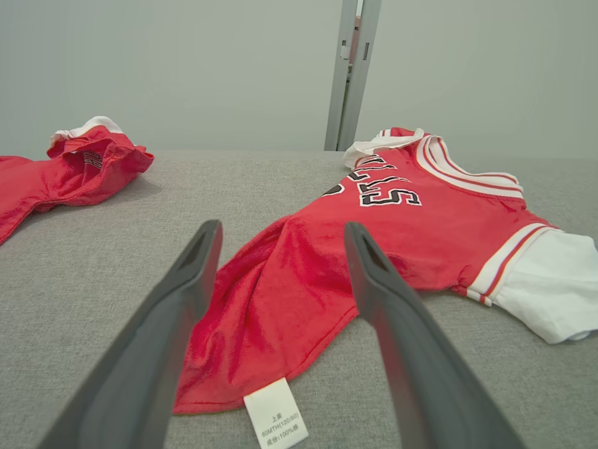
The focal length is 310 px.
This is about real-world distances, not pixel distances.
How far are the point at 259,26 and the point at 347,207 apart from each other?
550mm

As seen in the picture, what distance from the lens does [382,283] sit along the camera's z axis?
8.1 centimetres

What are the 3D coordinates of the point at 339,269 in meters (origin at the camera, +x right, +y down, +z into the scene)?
(0.030, 0.033, 0.233)

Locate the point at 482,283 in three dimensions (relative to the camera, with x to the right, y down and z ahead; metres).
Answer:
(0.139, 0.045, 0.242)

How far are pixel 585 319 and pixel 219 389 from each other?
256 mm

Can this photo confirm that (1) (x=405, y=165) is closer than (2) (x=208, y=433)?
No

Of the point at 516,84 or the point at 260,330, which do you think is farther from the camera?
the point at 516,84

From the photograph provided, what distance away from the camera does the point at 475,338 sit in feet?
0.73

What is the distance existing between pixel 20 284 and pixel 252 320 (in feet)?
0.64

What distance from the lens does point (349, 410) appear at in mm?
183

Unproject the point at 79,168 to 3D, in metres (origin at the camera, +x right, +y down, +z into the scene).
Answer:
(-0.245, -0.062, 0.314)

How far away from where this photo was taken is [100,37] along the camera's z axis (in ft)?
1.93

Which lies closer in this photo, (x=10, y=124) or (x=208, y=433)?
(x=208, y=433)

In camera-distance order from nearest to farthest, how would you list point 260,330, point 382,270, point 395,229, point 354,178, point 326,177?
point 382,270
point 260,330
point 395,229
point 354,178
point 326,177

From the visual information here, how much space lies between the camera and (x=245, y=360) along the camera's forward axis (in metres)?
0.19

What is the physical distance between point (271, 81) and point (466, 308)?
631mm

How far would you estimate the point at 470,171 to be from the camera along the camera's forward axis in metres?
0.45

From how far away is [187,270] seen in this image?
8.0cm

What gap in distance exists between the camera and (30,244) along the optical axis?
258 mm

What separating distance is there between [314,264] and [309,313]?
1.52 inches

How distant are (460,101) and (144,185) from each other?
77.2 centimetres

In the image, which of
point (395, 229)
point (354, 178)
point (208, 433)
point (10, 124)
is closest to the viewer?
point (208, 433)

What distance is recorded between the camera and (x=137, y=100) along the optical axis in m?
0.67
